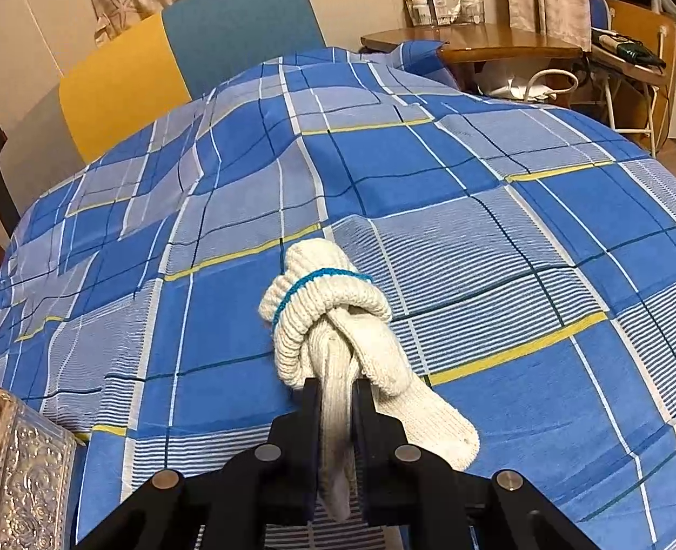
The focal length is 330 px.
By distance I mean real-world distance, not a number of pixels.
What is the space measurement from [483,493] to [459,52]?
31.54 inches

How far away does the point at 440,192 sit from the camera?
0.944ft

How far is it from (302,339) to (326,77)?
1.771 feet

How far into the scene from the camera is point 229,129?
0.459 metres

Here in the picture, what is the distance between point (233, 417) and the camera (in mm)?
190

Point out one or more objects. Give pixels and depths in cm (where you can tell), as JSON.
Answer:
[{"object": "white knotted knit glove", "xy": [337, 323], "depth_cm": 12.2}, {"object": "silver box", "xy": [2, 507]}, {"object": "desk", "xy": [472, 39], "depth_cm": 68.6}, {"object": "blue plaid bedspread", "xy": [472, 247], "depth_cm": 23.5}]

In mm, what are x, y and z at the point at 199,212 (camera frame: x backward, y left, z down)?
(-373, 166, -77)

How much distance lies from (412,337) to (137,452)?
0.690ft

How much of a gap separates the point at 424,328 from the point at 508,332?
0.054 m

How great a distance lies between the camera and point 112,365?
24.2 cm

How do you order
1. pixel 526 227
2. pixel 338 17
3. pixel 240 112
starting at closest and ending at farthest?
pixel 526 227 → pixel 240 112 → pixel 338 17

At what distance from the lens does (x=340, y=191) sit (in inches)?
12.64

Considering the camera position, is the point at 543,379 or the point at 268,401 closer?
the point at 543,379

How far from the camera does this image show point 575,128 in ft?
1.082

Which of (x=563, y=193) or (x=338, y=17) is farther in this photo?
(x=338, y=17)

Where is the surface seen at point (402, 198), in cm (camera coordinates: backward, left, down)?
(-29.2, -5.8, -7.0)

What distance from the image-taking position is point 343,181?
0.324 m

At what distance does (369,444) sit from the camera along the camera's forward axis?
8.0cm
